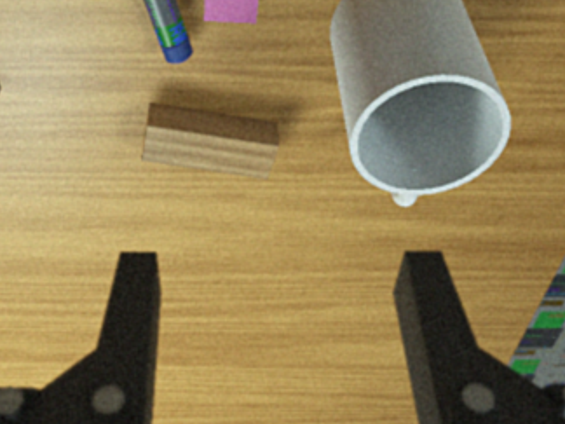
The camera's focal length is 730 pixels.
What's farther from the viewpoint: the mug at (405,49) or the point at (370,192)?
point at (370,192)
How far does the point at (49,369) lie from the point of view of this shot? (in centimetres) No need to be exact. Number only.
64
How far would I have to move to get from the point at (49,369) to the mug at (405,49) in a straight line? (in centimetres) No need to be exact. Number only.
46
